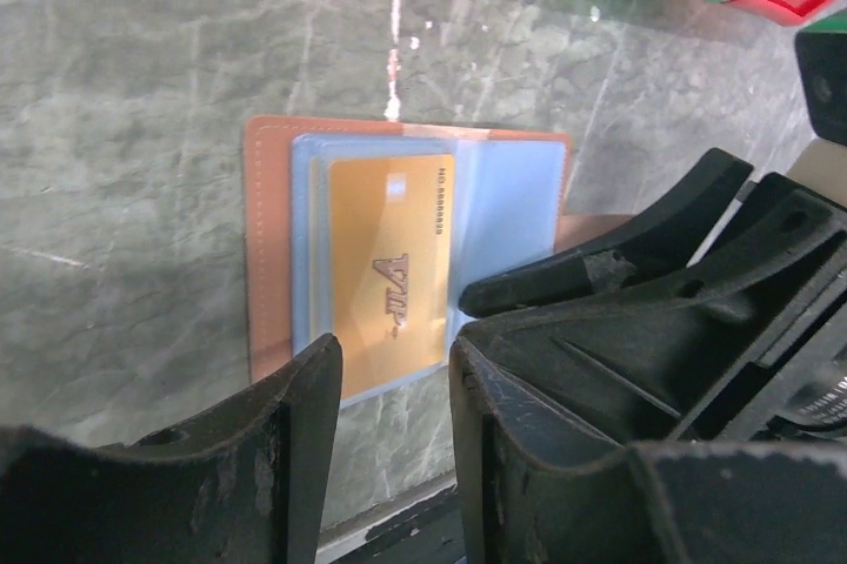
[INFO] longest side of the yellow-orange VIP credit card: 8.6 cm
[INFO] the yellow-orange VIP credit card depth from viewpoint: 17.5 cm
